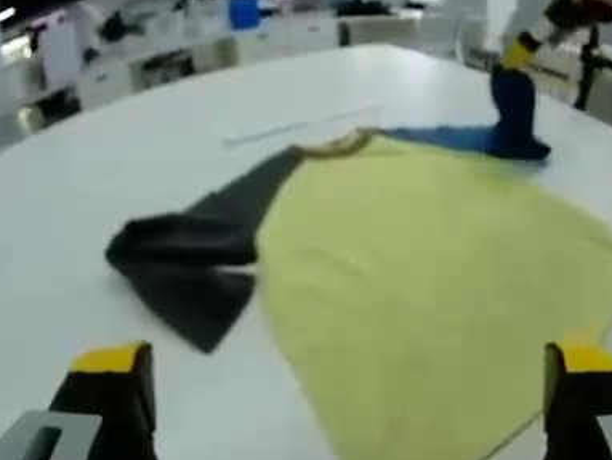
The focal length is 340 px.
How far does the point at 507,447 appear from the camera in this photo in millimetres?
150

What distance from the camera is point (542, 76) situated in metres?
3.228

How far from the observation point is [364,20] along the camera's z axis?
2.303 m

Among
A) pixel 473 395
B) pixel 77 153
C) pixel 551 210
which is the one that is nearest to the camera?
pixel 473 395

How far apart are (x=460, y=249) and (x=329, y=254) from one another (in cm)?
12.1

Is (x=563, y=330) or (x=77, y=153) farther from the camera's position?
(x=77, y=153)

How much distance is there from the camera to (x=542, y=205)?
1.056 feet

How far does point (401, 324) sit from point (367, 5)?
9.478ft

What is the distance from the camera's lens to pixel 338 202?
36.1 cm

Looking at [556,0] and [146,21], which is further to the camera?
[146,21]

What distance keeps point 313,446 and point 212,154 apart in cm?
42.4

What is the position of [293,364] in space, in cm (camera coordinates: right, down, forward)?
(-1.0, 9.3, 22.5)

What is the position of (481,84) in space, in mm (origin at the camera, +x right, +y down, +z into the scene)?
(422, -353, 695)

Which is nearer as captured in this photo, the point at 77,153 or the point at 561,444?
the point at 561,444

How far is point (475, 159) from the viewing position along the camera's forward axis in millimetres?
408

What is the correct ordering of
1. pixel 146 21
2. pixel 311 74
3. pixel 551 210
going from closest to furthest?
pixel 551 210 → pixel 311 74 → pixel 146 21

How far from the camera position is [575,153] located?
40.8 centimetres

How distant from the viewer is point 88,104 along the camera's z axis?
1799mm

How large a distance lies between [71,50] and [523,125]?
243.9 cm

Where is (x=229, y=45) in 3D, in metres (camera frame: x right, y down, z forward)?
(-0.594, -1.328, 2.202)

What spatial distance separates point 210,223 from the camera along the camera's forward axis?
338mm

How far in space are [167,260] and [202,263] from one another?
3.4 cm

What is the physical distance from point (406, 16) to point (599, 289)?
2.824 metres
